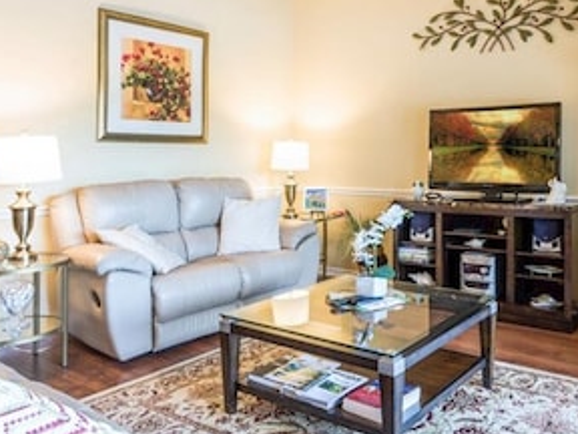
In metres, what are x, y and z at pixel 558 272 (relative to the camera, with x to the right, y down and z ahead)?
(1.82, 0.37, 3.68)

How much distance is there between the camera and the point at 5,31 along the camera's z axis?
3.60 metres

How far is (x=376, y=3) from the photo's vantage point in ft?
15.6

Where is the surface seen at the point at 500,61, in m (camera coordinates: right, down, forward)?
(1.64, -1.19, 4.15)

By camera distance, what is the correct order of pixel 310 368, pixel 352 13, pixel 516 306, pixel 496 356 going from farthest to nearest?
pixel 352 13 > pixel 516 306 > pixel 496 356 > pixel 310 368

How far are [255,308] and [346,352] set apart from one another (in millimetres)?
673

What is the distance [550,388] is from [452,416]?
596 mm

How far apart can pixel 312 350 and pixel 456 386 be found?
0.64 metres

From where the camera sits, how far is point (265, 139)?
17.2 feet

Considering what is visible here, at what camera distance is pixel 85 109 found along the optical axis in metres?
4.04

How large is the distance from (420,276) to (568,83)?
180 centimetres

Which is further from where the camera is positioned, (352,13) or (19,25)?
(352,13)

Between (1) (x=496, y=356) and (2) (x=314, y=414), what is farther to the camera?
(1) (x=496, y=356)

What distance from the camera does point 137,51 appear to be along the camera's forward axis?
4.22 m

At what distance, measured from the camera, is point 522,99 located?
4.06 m

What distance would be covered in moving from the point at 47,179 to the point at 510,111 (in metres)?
2.99

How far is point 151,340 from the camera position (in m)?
3.43

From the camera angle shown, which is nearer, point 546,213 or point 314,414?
point 314,414

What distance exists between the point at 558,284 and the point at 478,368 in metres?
1.54

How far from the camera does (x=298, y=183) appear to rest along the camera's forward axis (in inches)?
215

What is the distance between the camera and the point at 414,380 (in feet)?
8.19

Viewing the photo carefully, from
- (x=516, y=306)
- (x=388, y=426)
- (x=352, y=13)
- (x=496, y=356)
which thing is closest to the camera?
(x=388, y=426)

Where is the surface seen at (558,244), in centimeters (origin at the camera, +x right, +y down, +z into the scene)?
(183, 18, 369)
